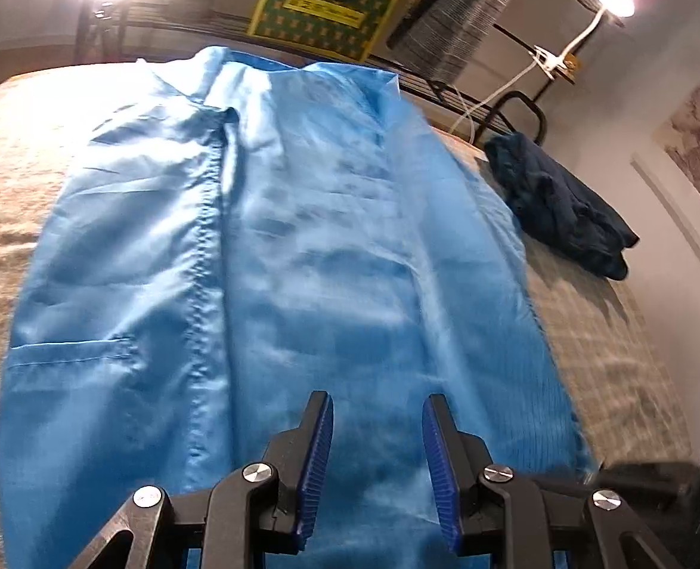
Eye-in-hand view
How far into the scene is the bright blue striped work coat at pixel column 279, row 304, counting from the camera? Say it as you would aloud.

two hundred fifty-four millimetres

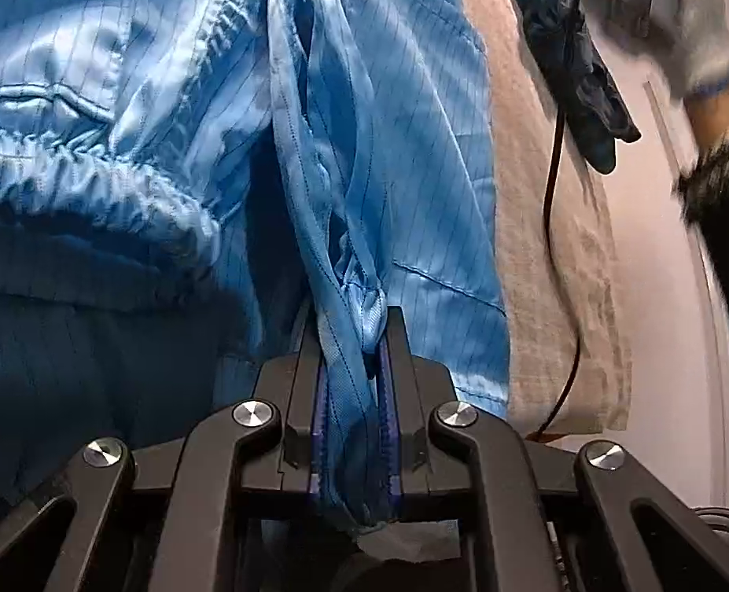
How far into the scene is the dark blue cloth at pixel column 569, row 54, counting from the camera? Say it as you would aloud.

five hundred fifteen millimetres

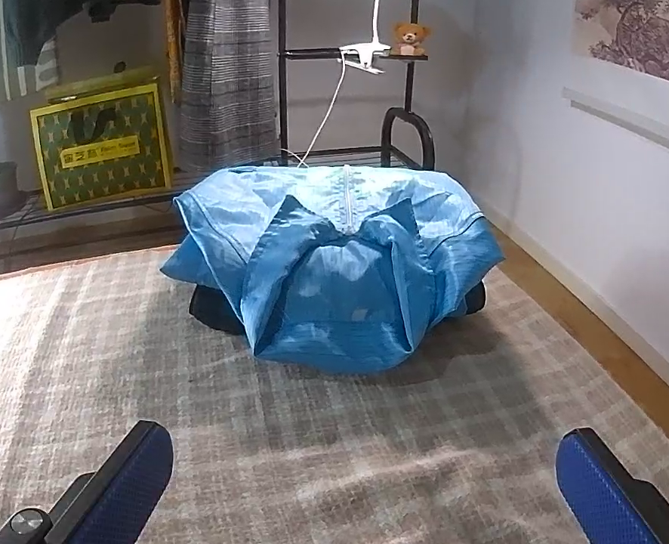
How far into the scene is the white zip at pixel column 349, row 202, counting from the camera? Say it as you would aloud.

five hundred thirty-one millimetres

